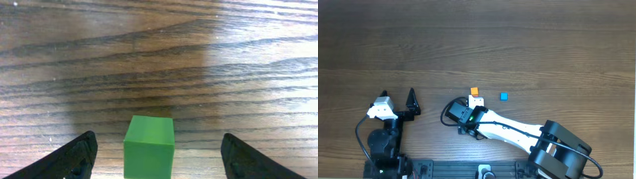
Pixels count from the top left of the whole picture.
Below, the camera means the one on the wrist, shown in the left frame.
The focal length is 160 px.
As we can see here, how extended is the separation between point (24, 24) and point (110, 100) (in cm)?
6.3

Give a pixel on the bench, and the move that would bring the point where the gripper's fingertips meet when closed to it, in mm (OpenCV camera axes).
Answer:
(159, 59), offset (0, -49, -5)

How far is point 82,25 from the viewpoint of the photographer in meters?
0.09

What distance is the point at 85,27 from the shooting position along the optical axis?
89mm

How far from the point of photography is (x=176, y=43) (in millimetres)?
91

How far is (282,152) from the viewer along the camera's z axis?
4.48 inches

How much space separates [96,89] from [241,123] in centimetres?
9.6

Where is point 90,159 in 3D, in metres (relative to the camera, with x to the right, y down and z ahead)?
(-0.032, 0.032, 0.076)

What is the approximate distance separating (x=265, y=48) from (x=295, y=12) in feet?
0.07

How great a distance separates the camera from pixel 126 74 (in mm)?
97

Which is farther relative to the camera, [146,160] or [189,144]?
[189,144]

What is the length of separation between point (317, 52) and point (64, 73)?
0.15 metres

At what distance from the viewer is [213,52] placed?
3.62 inches

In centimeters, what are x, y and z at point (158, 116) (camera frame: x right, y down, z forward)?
(0.0, 1.6, 10.6)

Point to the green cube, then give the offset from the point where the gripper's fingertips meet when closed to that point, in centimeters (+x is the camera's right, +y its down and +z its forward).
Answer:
(150,147), offset (-0.5, -0.2, -1.8)

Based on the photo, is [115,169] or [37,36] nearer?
[37,36]

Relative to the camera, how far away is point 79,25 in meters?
0.09

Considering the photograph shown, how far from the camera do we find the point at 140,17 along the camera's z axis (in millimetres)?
87
